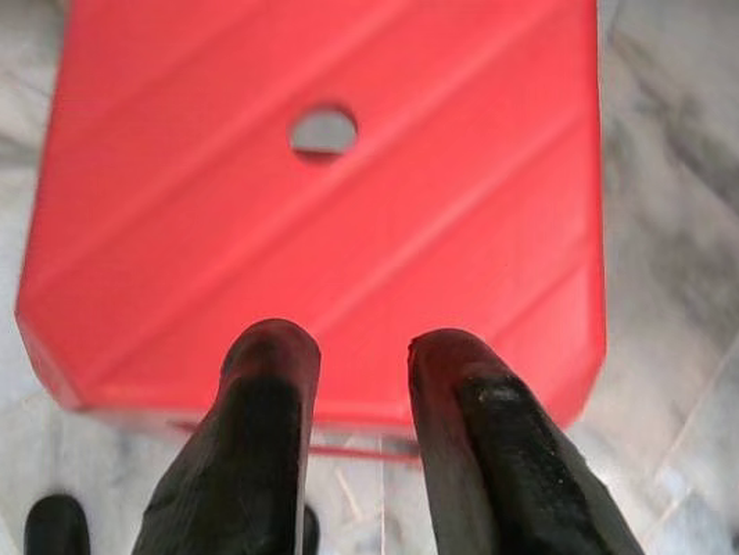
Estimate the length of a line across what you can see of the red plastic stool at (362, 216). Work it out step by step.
Real span ≈ 25.6 cm
Edges: (35, 216), (599, 216)
Apparent span = 599 − 35 = 564 px
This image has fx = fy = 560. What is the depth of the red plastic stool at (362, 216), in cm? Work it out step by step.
Depth = focal length × real span / apparent span = 560 × 25.6 / 564 = 25.4 cm
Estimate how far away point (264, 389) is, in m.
0.072
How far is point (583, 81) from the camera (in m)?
0.261
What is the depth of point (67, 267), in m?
0.251
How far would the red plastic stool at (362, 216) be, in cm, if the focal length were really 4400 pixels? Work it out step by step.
Depth = focal length × real span / apparent span = 4400 × 25.6 / 564 = 199.7 cm
